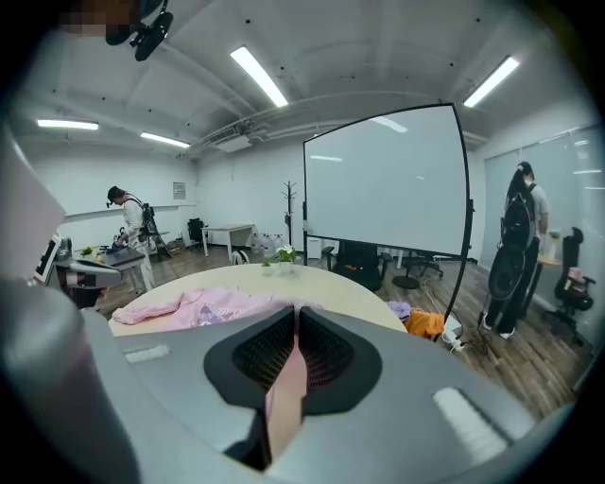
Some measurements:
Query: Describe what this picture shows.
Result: A gripper's dark jaws are in front of a round table with crumpled fabric and a small plant on it, in a room with a large whiteboard, office chairs and two people standing on either side.
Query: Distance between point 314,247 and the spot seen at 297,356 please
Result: 284 centimetres
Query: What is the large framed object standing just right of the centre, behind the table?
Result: It is a whiteboard on a stand.
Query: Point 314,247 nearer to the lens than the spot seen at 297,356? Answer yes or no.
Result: No
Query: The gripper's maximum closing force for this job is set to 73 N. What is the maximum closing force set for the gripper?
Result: The maximum closing force is set to 73 N.
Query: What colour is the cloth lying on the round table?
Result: The cloth on the round table is pink.
